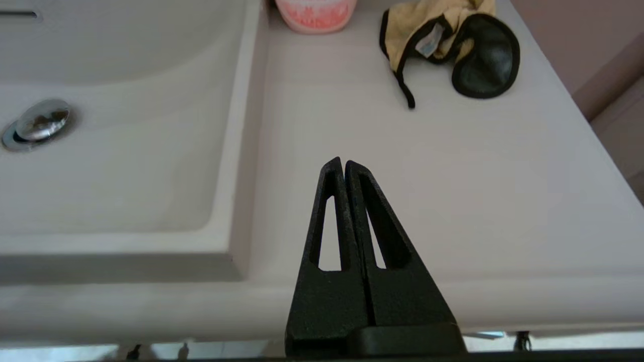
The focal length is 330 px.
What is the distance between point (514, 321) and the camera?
25.8cm

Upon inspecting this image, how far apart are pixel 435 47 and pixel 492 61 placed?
0.212 ft

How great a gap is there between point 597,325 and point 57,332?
432 mm

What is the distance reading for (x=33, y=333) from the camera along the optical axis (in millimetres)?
252

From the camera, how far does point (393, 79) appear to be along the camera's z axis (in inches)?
15.68

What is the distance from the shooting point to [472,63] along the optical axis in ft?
1.216

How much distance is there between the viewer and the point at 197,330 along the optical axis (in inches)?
9.86

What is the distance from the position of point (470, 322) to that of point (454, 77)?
0.271m

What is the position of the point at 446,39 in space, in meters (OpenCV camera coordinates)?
(0.143, -0.167, 0.377)

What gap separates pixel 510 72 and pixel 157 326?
1.407 feet

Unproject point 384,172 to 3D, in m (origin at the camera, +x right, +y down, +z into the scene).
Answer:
(0.060, -0.010, 0.326)

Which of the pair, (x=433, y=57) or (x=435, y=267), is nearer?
(x=435, y=267)

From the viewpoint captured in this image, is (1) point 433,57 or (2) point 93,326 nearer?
(2) point 93,326

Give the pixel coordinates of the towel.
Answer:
(427, 25)

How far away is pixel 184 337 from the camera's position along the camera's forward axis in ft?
0.830

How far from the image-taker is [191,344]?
0.258 meters

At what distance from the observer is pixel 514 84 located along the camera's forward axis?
1.298 ft
